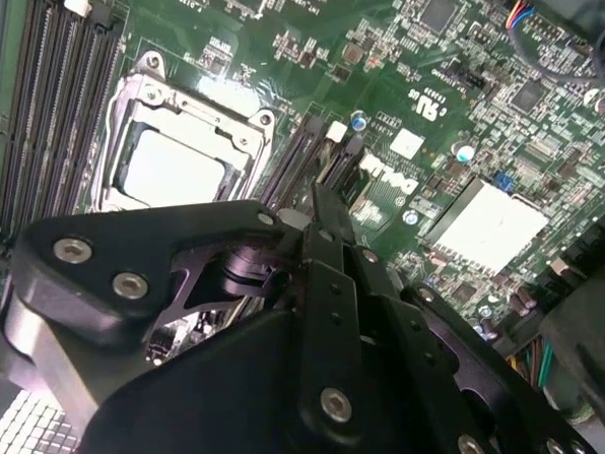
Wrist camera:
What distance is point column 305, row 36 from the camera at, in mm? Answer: About 174 millimeters
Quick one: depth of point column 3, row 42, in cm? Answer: About 17.3 centimeters
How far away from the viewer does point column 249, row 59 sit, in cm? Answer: About 17.9 centimeters
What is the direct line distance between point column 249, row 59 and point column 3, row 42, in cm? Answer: About 10.8 centimeters
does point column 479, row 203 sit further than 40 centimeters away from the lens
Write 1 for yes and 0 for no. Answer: 0
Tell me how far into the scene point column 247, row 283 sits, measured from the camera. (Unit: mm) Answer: About 115 millimeters
